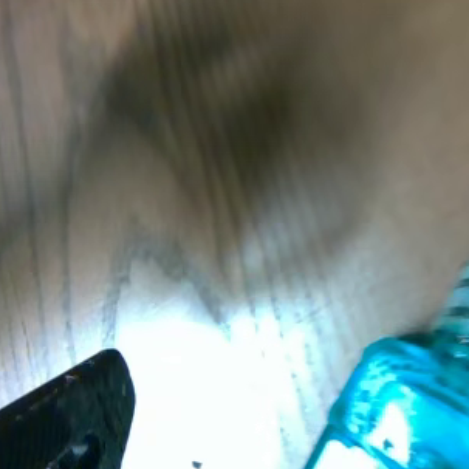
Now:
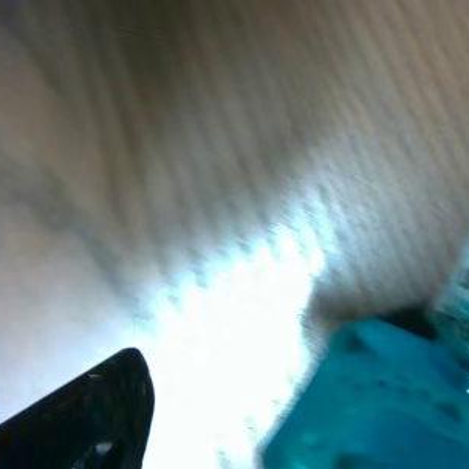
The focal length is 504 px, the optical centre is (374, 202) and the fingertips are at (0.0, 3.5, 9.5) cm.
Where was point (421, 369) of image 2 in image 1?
[426, 358]
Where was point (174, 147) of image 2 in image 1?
[265, 230]
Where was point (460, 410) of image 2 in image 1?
[445, 380]
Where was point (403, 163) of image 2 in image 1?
[411, 250]
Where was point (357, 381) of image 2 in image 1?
[393, 363]
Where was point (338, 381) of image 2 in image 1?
[381, 363]
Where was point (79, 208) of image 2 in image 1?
[194, 265]
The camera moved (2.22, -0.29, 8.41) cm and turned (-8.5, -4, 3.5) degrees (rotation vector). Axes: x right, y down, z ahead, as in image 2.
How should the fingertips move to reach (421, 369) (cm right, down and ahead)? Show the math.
In image 1: (426, 358)
Lens distortion: small
Corrected for the turn = (426, 358) rotated by (8.5, 4, -3.5) degrees = (467, 276)
Disparity in y = 276 - 369 = -93 px
Pixels from centre = 276 - 202 = 74 px
Depth = (focal length * move down - pixels from centre * move ahead) / disparity = (504 * (-0.29) - 74 * 8.41) / (-93) = (-146.16 - 622.34) / (-93) = -768.5 / (-93) = 8.3 cm
Right of the camera = (x - centre x) * depth / focal length = (421 - 374) * 8.3 / 504 = 0.8 cm
Down from the camera = (y - centre y) * depth / focal length = (369 - 202) * 8.3 / 504 = 2.8 cm
Offset = (right, down, depth) - fingertips = (0.8, 2.8, 8.3) - (0.0, 3.5, 9.5) = (0.8, -0.7, -1.2) cm
If I closed now, would that point be between the fingertips? maybe
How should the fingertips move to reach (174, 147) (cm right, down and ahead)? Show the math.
In image 1: (265, 230)
Lens distortion: small
Corrected for the turn = (265, 230) rotated by (8.5, 4, -3.5) degrees = (301, 161)
Disparity in x = 301 - 174 = 127 px
Pixels from centre = 301 - 374 = -73 px
Depth = (focal length * move right - pixels from centre * move ahead) / disparity = (504 * 2.22 - (-73) * 8.41) / 127 = (1118.88 - (-613.93)) / 127 = 1732.81 / 127 = 13.6 cm
Right of the camera = (x - centre x) * depth / focal length = (174 - 374) * 13.6 / 504 = -5.4 cm
Down from the camera = (y - centre y) * depth / focal length = (147 - 202) * 13.6 / 504 = -1.5 cm
Offset = (right, down, depth) - fingertips = (-5.4, -1.5, 13.6) - (0.0, 3.5, 9.5) = (-5.4, -5.0, 4.1) cm
If I closed now, would that point be between the fingertips? no
